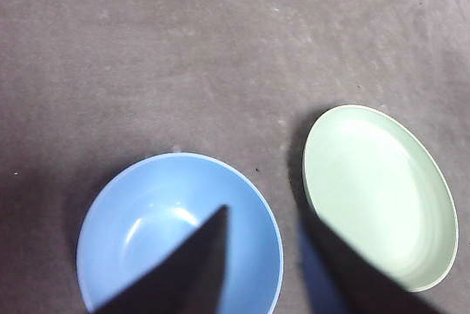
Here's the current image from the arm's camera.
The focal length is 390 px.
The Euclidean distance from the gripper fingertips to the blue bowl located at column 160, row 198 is 20 cm.
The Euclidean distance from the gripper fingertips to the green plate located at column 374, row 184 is 33 cm.
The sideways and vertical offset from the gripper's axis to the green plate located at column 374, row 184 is 12 cm to the right and 15 cm down.
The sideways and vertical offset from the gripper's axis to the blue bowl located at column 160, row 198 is 8 cm to the left and 9 cm down.
